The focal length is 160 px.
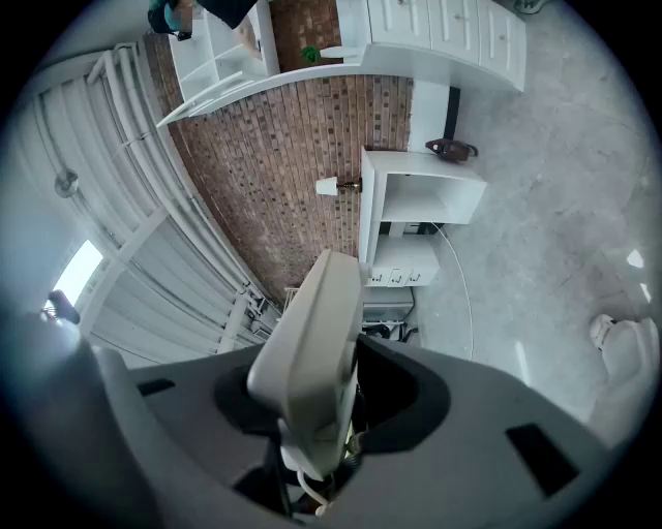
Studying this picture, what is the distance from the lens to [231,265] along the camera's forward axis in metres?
1.944

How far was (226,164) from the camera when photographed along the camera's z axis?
1167 millimetres

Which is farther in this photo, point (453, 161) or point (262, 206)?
point (262, 206)

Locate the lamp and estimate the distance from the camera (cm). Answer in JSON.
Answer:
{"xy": [329, 186], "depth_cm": 116.6}

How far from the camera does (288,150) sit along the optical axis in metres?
1.098

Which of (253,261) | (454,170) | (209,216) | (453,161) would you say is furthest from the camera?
(253,261)

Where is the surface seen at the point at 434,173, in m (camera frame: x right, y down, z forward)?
(0.552, -0.473, 0.671)

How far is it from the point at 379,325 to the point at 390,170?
1818 mm

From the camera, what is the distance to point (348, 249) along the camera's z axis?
1.927 metres

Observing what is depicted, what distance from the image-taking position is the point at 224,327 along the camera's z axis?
223.8cm

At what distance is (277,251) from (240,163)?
1.169 meters

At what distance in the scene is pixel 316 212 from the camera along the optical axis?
1555mm

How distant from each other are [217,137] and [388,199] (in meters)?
1.553

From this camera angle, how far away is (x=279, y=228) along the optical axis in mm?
1750

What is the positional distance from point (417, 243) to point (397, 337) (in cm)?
139.0

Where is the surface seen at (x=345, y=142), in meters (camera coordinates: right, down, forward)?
(0.117, -0.930, 1.029)

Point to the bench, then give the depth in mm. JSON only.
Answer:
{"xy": [424, 194], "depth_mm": 1108}

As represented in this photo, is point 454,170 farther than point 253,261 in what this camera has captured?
No

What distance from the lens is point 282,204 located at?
4.928 ft

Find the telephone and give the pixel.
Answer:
[309, 355]
